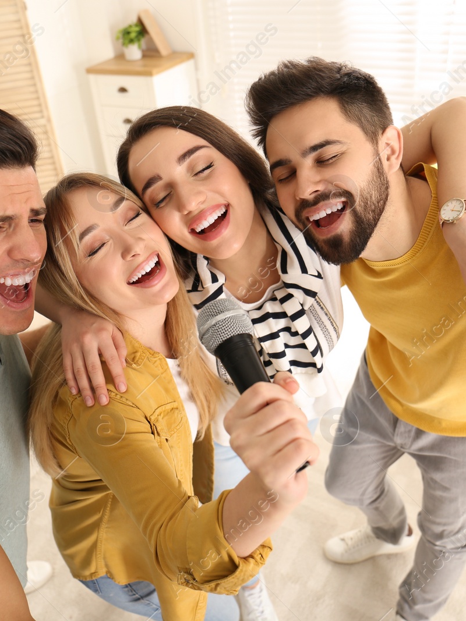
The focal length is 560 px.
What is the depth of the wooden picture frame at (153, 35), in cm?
404.3
